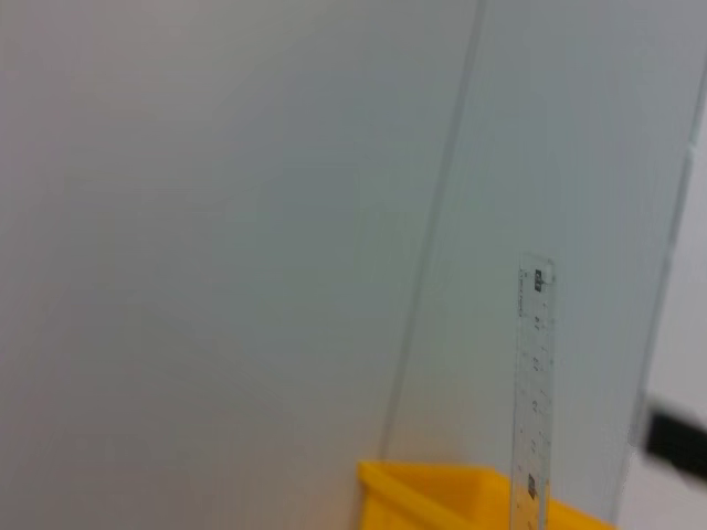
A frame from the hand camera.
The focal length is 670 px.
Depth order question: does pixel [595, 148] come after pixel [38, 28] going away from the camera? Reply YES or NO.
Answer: YES
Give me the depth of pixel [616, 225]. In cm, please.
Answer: 67.4 cm
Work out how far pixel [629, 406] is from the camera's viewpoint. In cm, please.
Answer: 74.8 cm
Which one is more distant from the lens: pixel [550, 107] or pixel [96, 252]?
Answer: Pixel [550, 107]
